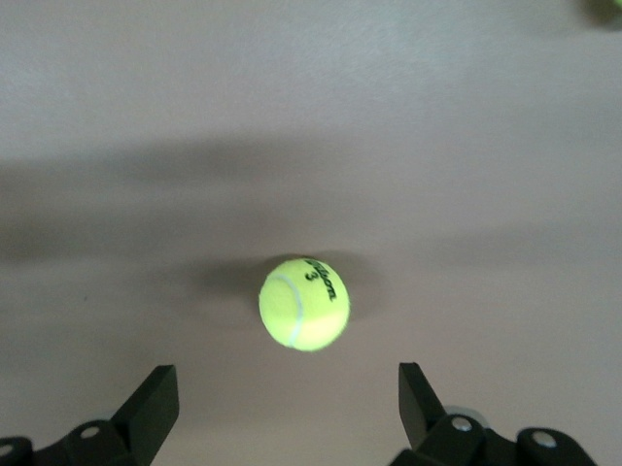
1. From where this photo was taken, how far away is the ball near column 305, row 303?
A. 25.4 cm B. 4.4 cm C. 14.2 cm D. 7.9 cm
A
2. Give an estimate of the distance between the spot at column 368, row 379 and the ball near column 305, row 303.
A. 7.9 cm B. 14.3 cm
B
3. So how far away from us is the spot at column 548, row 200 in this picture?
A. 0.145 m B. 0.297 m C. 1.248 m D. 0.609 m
B
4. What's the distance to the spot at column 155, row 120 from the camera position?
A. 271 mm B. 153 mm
A
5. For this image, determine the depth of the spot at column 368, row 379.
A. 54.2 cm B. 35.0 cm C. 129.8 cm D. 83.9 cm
B
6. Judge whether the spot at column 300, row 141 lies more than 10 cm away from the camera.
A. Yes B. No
A
